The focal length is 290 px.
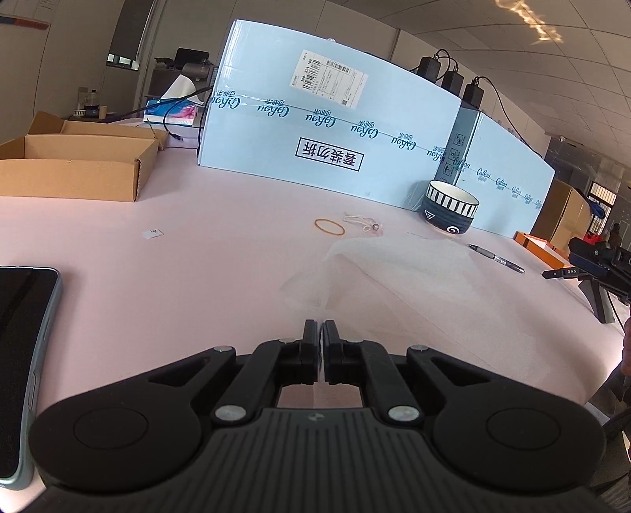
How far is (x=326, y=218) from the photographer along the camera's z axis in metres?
0.42

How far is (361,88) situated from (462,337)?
1.489 ft

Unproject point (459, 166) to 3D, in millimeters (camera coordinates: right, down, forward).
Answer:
(332, -211, 608)

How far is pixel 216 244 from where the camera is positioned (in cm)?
26.9

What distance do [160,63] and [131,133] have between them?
12.132 ft

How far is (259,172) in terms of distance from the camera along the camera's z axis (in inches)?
20.65

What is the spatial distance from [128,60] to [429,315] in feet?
13.43

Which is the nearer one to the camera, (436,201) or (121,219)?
(121,219)

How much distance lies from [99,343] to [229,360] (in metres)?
0.11

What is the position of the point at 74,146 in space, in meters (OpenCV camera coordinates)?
(-0.394, -0.181, 0.336)

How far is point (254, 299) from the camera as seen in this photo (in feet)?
0.70

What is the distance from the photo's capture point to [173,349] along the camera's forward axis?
150 millimetres

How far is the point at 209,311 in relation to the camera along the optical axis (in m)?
0.19

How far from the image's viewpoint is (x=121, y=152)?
381mm

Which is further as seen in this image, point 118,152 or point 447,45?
point 447,45

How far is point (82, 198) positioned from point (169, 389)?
0.33 m

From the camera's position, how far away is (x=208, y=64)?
2.93 meters

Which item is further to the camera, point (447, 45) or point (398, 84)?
point (447, 45)

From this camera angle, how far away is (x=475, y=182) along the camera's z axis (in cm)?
64.1

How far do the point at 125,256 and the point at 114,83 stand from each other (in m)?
3.52

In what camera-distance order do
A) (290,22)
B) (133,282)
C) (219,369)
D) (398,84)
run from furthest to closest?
1. (290,22)
2. (398,84)
3. (133,282)
4. (219,369)

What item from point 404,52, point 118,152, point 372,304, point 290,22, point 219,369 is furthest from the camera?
point 404,52

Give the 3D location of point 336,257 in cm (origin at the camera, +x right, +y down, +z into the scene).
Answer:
(2.0, 0.0, 30.2)
